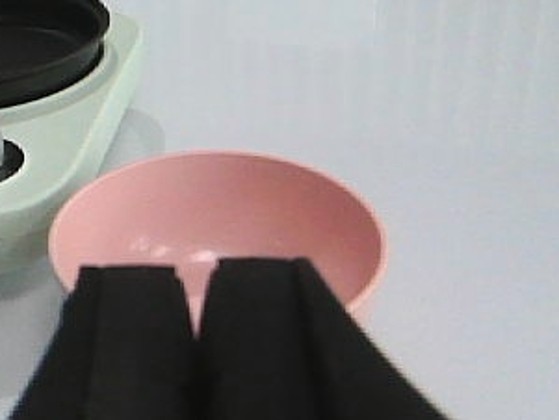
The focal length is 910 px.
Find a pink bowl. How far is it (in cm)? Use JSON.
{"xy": [182, 210], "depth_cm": 41.4}
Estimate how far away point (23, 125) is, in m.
0.450
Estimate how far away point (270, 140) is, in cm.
55.7
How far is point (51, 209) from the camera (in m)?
0.395
